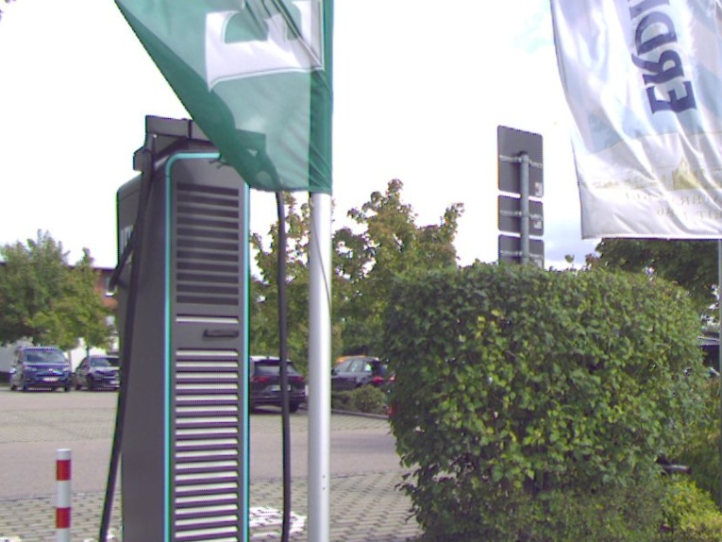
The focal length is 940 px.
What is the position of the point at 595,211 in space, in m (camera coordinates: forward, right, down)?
(5.48, 1.39, -0.34)

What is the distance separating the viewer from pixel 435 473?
4.86 m

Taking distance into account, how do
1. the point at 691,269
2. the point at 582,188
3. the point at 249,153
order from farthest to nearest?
1. the point at 691,269
2. the point at 582,188
3. the point at 249,153

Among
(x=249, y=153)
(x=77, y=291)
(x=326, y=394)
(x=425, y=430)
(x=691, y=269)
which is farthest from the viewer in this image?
(x=77, y=291)

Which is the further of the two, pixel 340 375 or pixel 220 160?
pixel 220 160

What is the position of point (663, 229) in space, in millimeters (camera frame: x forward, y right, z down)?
(5489, 1808, -240)

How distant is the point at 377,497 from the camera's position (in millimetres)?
9353

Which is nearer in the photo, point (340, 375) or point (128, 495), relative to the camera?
point (340, 375)

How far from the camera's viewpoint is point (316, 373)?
3731mm

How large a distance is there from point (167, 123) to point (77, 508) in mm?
2111

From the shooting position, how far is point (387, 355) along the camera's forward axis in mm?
4784

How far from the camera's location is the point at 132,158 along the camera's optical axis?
14.2 ft

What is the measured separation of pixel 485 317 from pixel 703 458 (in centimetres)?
312

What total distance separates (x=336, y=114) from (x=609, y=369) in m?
1.73

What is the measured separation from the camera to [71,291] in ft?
168

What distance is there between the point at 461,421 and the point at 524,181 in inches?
89.2

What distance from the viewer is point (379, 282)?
75.2 feet

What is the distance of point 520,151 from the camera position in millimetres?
6134

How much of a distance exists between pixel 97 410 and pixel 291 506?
55.4 feet

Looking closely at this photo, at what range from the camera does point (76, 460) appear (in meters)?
5.17

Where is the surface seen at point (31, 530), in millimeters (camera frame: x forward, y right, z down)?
(7805, -2670, 2041)

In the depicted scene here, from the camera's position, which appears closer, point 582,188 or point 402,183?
point 582,188

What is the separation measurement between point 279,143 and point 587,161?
247 centimetres
